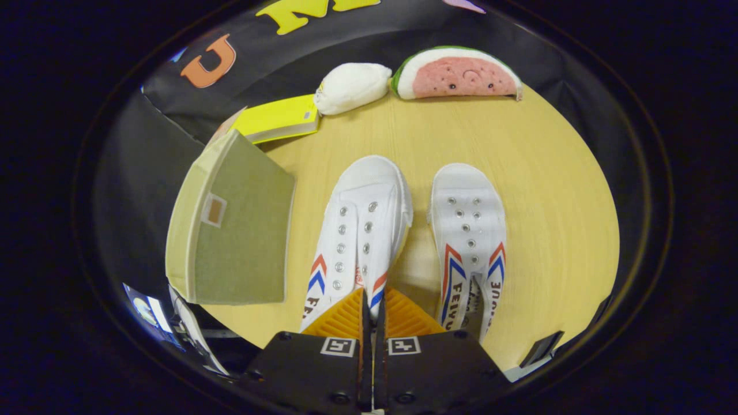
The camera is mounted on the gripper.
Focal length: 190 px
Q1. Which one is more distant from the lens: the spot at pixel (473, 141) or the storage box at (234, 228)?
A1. The spot at pixel (473, 141)

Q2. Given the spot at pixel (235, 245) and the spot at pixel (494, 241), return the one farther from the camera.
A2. The spot at pixel (235, 245)

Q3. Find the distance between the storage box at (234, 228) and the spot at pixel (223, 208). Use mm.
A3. 33 mm

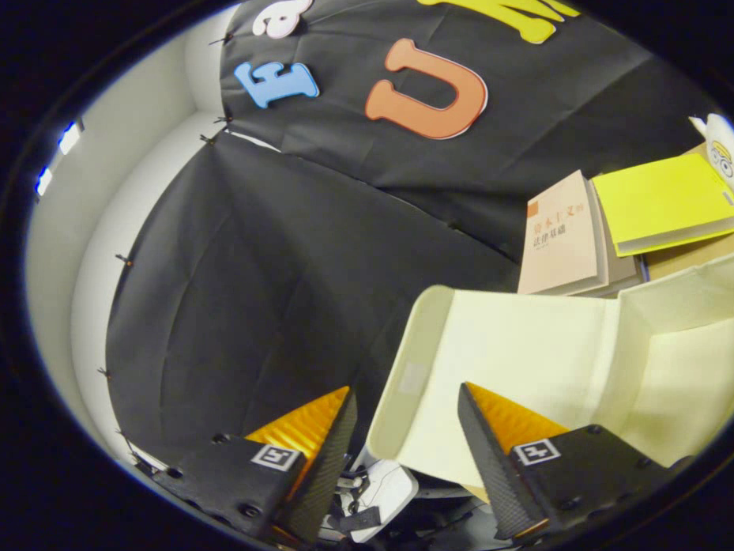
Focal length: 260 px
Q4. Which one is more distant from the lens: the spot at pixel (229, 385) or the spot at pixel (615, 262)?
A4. The spot at pixel (229, 385)

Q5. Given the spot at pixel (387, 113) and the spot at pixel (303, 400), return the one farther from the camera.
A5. The spot at pixel (303, 400)

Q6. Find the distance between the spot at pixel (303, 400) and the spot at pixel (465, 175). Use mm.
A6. 965 mm

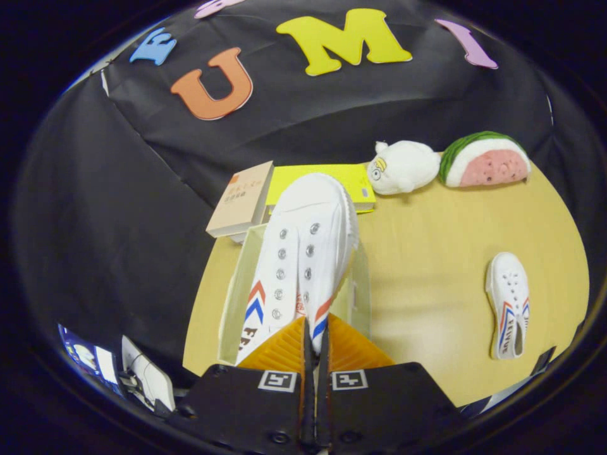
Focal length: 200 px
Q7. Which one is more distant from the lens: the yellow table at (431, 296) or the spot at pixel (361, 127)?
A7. The spot at pixel (361, 127)

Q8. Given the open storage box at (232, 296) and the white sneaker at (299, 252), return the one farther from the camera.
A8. The open storage box

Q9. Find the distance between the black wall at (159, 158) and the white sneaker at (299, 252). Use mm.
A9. 899 mm

